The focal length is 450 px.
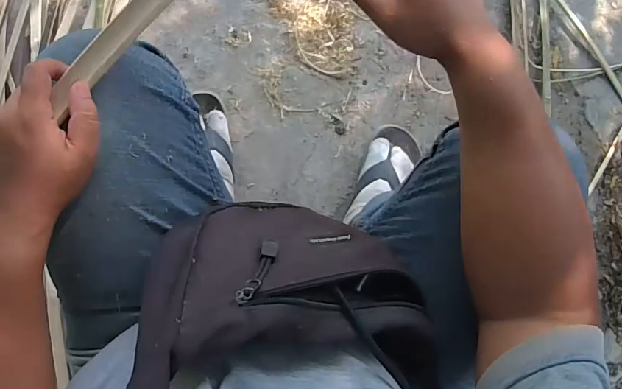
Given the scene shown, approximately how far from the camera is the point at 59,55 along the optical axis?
336 millimetres

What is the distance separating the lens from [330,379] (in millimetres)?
299

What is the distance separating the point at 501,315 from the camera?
325mm

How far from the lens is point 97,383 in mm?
303

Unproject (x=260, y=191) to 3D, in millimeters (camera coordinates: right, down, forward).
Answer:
(-84, -4, 751)

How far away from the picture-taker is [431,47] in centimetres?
32.5

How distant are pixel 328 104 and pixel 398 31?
1.450 feet

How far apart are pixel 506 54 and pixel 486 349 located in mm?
226

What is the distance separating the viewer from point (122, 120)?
1.099ft

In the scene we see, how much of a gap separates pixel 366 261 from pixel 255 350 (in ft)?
0.339

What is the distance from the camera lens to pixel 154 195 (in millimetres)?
360

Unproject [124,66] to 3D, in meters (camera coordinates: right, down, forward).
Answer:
(-0.151, -0.105, 0.337)

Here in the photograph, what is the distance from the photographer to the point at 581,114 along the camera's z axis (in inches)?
32.50

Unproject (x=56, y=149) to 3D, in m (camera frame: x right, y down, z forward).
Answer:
(-0.178, -0.031, 0.283)

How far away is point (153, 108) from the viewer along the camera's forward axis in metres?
0.357
